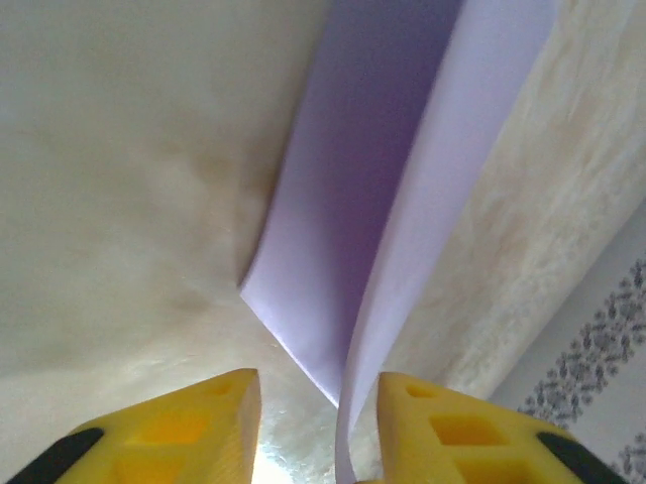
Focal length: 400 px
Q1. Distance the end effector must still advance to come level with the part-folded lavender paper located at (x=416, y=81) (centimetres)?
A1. 3.9 cm

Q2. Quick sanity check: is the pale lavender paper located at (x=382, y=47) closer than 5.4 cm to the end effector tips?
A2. no

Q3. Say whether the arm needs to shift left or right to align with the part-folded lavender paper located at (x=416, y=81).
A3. right

